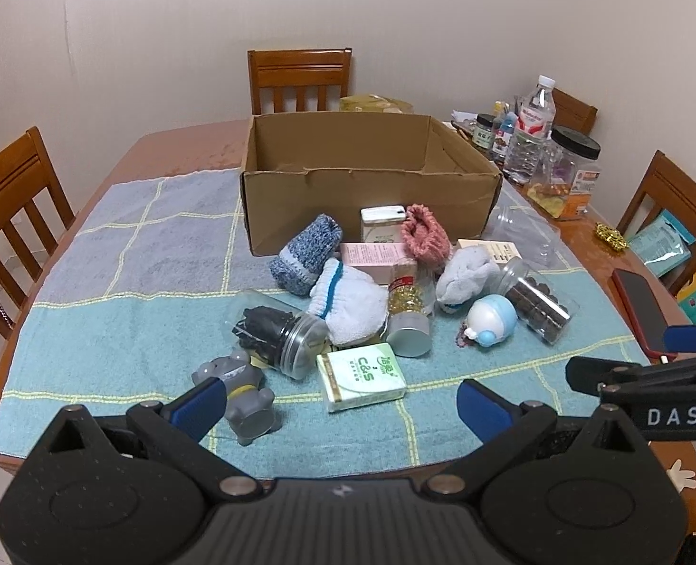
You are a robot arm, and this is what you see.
From this vantage point, how far off is pixel (576, 59)? 105cm.
If you stretched a string from pixel (252, 239) straight to pixel (120, 46), how long would it be? 130cm.
Say the depth of pixel (344, 421). 26cm.
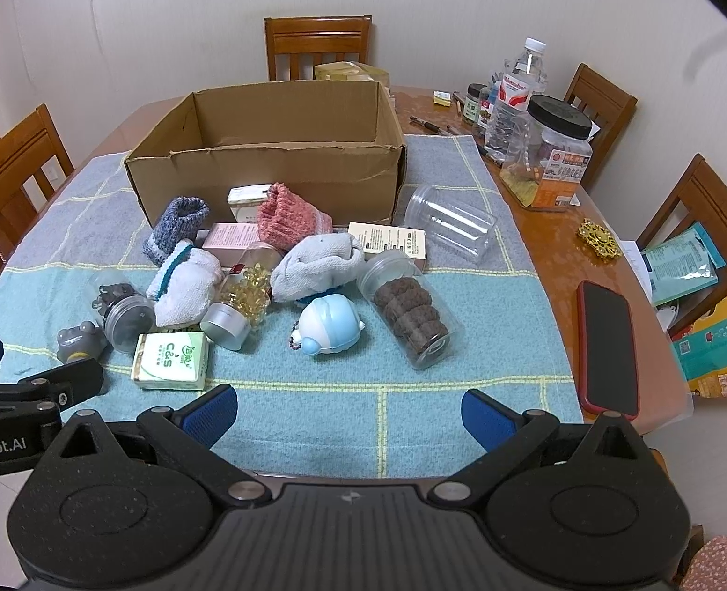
From this vantage point, how far off is pixel (268, 74)? 110cm.
If you stretched a string from pixel (511, 262) straight to pixel (275, 414), how long would it be? 29cm.
Say the depth of pixel (334, 318). 26cm.
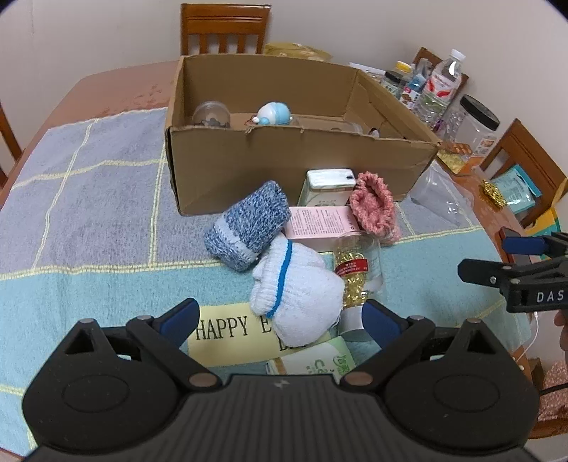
From this vantage point, how far off is pixel (443, 216)? 34cm.
If you stretched a string from pixel (87, 210) straight to pixel (443, 216), how long would it be? 48cm.
Say the depth of pixel (190, 199). 24cm.
